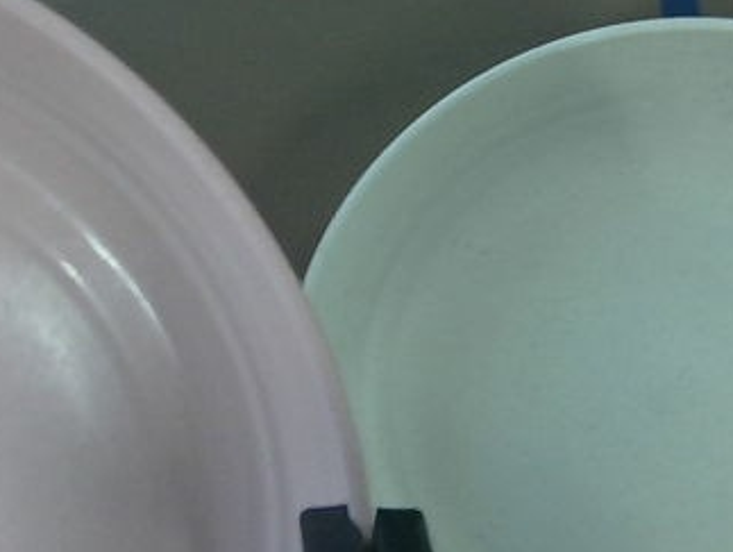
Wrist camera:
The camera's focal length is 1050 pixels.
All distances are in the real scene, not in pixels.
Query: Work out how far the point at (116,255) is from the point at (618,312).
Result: 0.167 m.
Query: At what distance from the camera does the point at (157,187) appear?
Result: 0.158 m.
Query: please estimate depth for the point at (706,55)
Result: 0.270 m.
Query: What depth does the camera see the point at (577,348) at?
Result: 0.298 m.
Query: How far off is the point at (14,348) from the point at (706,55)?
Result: 0.186 m.
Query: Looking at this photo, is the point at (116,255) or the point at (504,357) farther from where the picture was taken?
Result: The point at (504,357).
